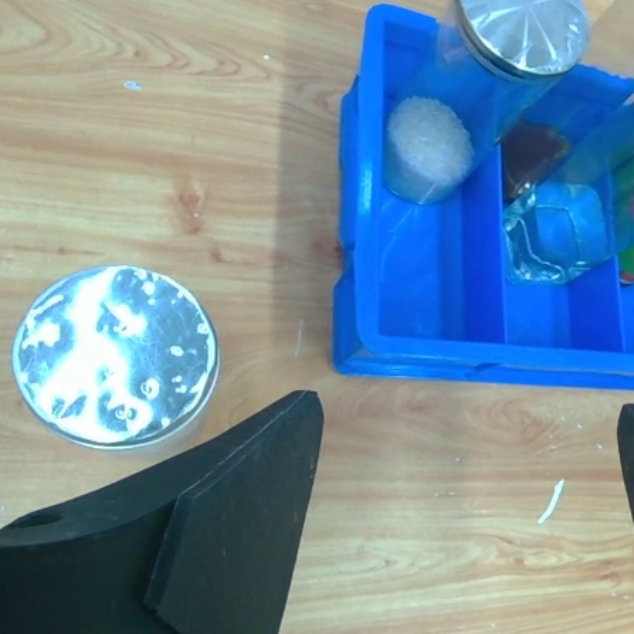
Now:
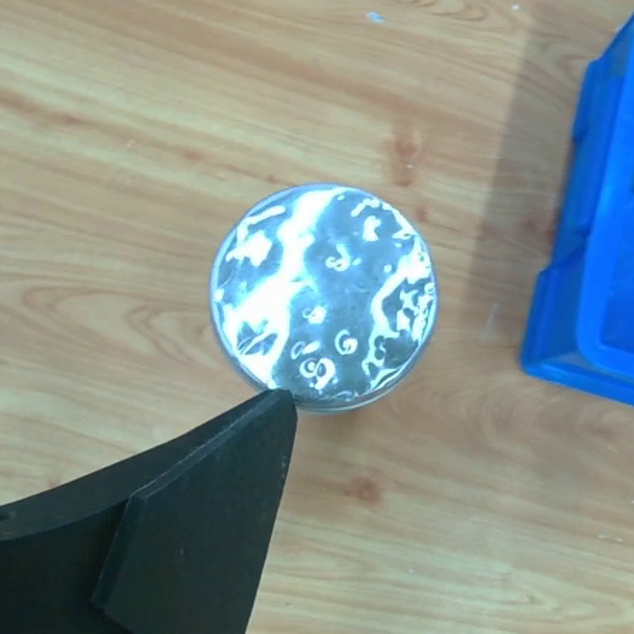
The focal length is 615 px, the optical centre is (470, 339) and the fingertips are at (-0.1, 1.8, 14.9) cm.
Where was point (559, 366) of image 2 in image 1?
[361, 361]
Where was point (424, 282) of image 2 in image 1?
[201, 325]
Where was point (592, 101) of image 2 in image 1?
[347, 131]
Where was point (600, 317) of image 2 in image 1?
[377, 314]
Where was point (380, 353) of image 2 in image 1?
[179, 389]
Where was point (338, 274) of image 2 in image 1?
[125, 336]
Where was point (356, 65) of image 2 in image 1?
[124, 132]
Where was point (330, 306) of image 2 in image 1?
[125, 362]
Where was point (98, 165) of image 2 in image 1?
out of view
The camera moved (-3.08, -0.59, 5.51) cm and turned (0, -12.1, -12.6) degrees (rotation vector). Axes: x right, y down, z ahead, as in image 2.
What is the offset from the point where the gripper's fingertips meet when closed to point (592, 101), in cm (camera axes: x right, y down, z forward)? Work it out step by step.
In image 1: (347, 131)
Lens distortion: small
Corrected for the turn = (347, 131) rotated by (0, 12.1, 12.6) degrees = (525, 126)
Shift in x = 525 - 592 = -67 px
Pixels from centre = 525 - 470 = 55 px
Depth = (focal length * move right - pixels from centre * move ahead) / shift = (615 * (-3.08) - 55 * 5.51) / (-67) = (-1894.2 - 303.05) / (-67) = -2197.25 / (-67) = 32.8 cm
Right of the camera = (x - centre x) * depth / focal length = (592 - 470) * 32.8 / 615 = 6.5 cm
Down from the camera = (y - centre y) * depth / focal length = (101 - 339) * 32.8 / 615 = -12.7 cm
Offset = (right, down, depth) - fingertips = (6.5, -12.7, 32.8) - (-0.1, 1.8, 14.9) = (6.6, -14.5, 17.9) cm
Between the fingers? no
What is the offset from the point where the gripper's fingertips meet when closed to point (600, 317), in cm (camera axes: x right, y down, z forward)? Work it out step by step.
In image 1: (377, 314)
Lens distortion: small
Corrected for the turn = (377, 314) rotated by (0, 12.1, 12.6) degrees = (514, 309)
Shift in x = 514 - 600 = -86 px
Pixels from centre = 514 - 470 = 44 px
Depth = (focal length * move right - pixels from centre * move ahead) / shift = (615 * (-3.08) - 44 * 5.51) / (-86) = (-1894.2 - 242.44) / (-86) = -2136.64 / (-86) = 24.8 cm
Right of the camera = (x - centre x) * depth / focal length = (600 - 470) * 24.8 / 615 = 5.2 cm
Down from the camera = (y - centre y) * depth / focal length = (317 - 339) * 24.8 / 615 = -0.9 cm
Offset = (right, down, depth) - fingertips = (5.2, -0.9, 24.8) - (-0.1, 1.8, 14.9) = (5.3, -2.7, 9.9) cm
Between the fingers? no
